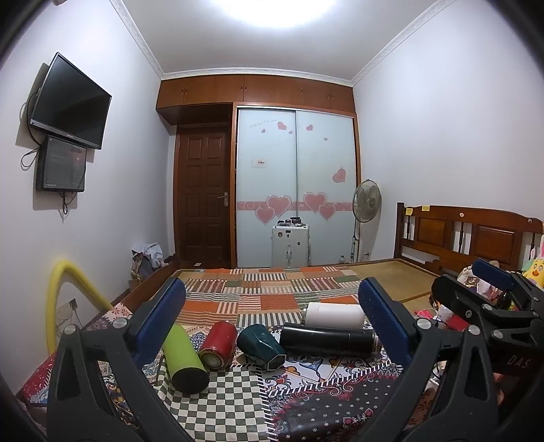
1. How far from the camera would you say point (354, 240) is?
2152 mm
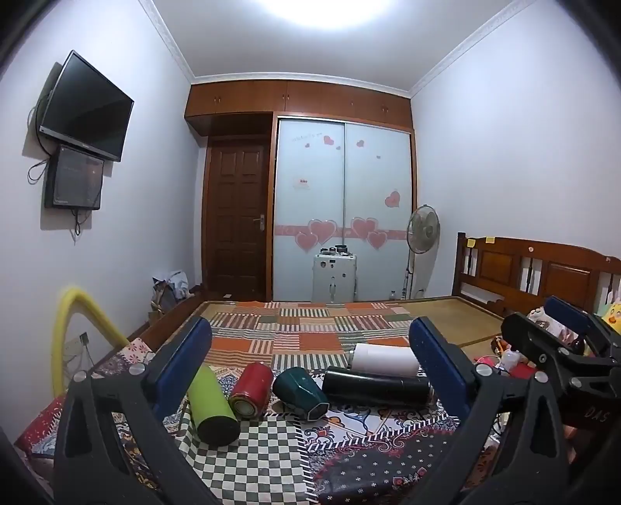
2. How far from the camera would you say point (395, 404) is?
326 mm
